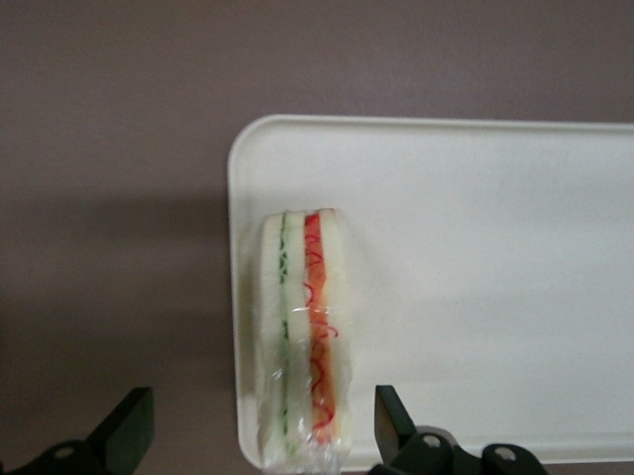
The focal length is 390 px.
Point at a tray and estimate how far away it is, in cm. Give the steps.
Pixel: (487, 232)
Edges: (431, 120), (431, 425)
Span in pixels = 425 - 120 = 305 px
Real span ≈ 23.3 cm
Depth = focal length * real span / span in pixels = 390 * 23.3 / 305 = 29.8 cm
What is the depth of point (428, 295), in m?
0.282
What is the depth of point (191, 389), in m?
0.287
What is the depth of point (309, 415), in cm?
18.9
